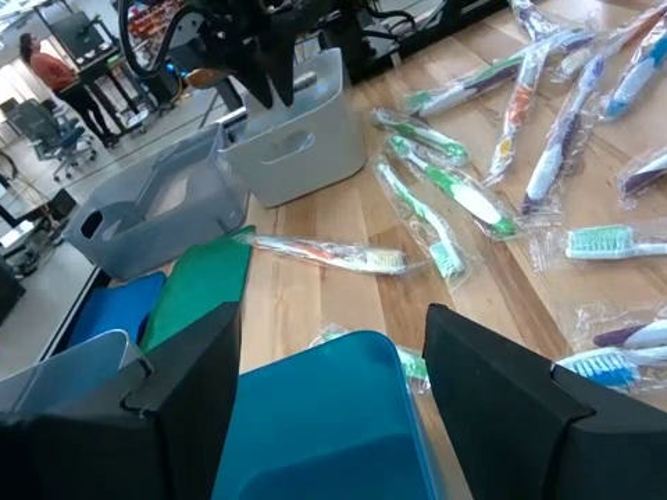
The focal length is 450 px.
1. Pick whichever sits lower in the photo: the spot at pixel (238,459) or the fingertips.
The spot at pixel (238,459).
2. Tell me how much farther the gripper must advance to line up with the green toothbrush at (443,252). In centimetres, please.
19.6 centimetres.
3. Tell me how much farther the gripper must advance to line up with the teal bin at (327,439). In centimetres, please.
9.0 centimetres.
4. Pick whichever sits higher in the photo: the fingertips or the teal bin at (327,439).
The fingertips.
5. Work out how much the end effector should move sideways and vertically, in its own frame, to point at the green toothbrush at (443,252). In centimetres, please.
Right: 9.0 centimetres; down: 4.9 centimetres.
